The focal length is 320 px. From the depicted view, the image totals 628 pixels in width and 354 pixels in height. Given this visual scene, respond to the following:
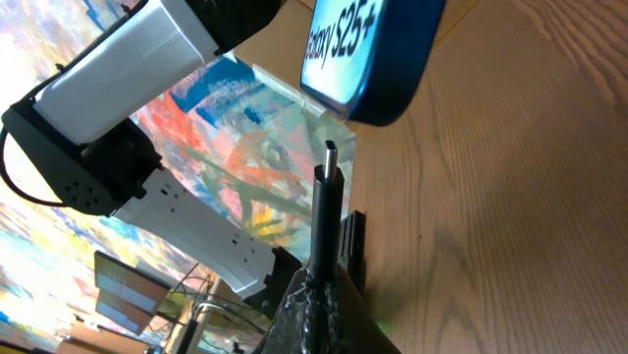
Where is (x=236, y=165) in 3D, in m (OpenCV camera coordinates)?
(-0.266, -0.034, 1.147)

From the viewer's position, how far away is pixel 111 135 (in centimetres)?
33.3

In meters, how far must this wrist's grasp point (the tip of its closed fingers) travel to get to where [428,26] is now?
0.079

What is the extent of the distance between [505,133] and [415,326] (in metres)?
0.265

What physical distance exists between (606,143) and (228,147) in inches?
38.60

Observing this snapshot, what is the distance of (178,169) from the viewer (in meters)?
1.227

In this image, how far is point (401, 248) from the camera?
473mm

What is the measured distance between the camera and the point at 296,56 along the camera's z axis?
2.655ft

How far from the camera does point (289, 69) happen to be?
0.837 metres

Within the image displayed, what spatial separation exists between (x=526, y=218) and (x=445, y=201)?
124 mm

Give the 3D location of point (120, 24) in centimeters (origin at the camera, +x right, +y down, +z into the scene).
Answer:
(-14.1, -11.2, 23.3)

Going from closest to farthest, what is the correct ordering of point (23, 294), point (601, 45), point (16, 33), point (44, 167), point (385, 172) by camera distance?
point (44, 167), point (601, 45), point (385, 172), point (16, 33), point (23, 294)

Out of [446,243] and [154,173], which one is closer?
[154,173]

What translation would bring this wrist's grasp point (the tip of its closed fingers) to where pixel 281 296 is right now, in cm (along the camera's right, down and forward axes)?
(-4.0, 12.6, 32.8)

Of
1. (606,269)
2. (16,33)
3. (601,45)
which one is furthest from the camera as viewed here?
(16,33)

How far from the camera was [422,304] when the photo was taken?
1.259 ft

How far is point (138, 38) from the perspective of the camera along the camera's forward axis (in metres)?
0.226

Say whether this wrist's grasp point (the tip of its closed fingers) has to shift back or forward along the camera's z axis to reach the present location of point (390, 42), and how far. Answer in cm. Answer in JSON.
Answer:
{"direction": "back", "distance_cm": 5.6}

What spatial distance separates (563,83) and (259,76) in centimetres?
69.0

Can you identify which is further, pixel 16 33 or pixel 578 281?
pixel 16 33

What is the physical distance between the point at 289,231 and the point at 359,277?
0.846m

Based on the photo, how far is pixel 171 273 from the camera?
1.762 metres

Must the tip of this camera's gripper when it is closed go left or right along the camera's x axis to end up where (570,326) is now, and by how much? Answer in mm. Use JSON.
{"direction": "right", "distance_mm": 200}

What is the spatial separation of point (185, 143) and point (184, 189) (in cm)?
78.8

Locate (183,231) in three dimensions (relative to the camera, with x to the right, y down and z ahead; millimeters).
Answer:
(-149, 66, 374)

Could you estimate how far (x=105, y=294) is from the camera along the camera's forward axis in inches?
76.19

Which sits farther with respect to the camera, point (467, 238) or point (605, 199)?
point (467, 238)
